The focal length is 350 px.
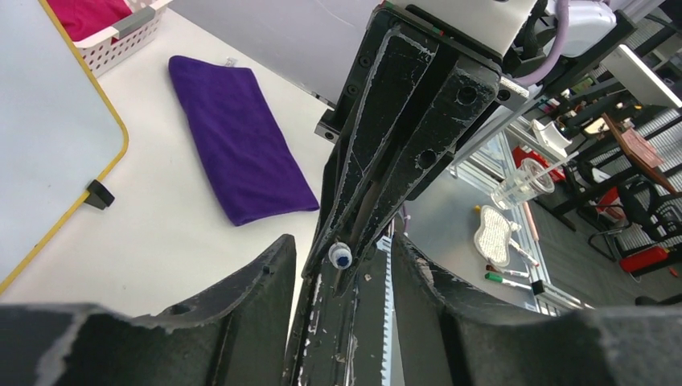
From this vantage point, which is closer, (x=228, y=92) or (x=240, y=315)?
(x=240, y=315)

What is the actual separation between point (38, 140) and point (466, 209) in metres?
0.74

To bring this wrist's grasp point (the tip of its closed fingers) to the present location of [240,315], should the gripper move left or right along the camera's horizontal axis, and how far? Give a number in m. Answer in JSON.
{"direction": "left", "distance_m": 0.018}

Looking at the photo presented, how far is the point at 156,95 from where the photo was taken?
1.638 feet

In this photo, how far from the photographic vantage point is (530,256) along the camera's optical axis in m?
0.81

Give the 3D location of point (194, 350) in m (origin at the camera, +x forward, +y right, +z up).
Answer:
(0.048, -0.021, -0.022)

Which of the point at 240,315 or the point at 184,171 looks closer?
the point at 240,315

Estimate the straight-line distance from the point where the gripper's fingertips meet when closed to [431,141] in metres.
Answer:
0.06

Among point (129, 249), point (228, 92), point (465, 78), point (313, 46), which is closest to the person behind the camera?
point (465, 78)

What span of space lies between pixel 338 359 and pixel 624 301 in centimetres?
369.1

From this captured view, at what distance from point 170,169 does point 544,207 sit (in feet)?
11.49

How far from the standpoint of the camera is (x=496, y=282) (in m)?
0.70

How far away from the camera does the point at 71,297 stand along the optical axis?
0.32 metres

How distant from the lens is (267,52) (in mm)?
731

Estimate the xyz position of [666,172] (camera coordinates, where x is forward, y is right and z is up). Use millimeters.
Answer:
(2937, 2734, 186)

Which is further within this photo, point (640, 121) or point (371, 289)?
point (640, 121)

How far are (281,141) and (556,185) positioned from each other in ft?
13.09

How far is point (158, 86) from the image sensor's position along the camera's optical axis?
0.51 meters

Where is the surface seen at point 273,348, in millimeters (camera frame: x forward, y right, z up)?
(86, -18, -39)

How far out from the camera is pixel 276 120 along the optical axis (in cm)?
60.7

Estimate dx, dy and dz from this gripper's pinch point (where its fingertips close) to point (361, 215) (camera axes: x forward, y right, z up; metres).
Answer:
(0.019, 0.009, 0.009)

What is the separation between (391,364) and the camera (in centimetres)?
46.2

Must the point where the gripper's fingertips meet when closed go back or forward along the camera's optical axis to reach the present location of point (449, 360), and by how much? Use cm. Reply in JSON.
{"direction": "back", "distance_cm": 9.4}

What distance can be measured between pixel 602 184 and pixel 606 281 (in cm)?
89.1

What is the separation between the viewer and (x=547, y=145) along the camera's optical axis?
129.2 centimetres

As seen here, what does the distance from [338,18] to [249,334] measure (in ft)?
2.32

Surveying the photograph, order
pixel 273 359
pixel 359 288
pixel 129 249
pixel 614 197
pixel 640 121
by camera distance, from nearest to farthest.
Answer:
pixel 273 359
pixel 129 249
pixel 359 288
pixel 640 121
pixel 614 197
